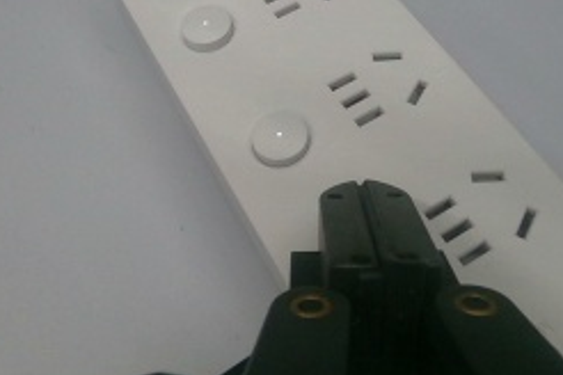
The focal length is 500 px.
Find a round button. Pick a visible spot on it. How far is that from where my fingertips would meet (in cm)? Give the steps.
Where the fingertips would meet: pixel (345, 232), depth ~ 11.2 cm
Round button: pixel (280, 136), depth ~ 12.5 cm
Ahead = object depth - fingertip depth = 12.5 - 11.2 = 1.3 cm
Right of the fingertips ~ -1.5 cm
Down from the fingertips ~ -2.3 cm
Total distance = sqrt(ahead**2 + right**2 + down**2) = sqrt(1.3**2 + (-1.5)**2 + (-2.3)**2) = 3.0 cm
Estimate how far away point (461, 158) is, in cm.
12.2
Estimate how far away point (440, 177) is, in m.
0.120
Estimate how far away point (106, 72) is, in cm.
17.7
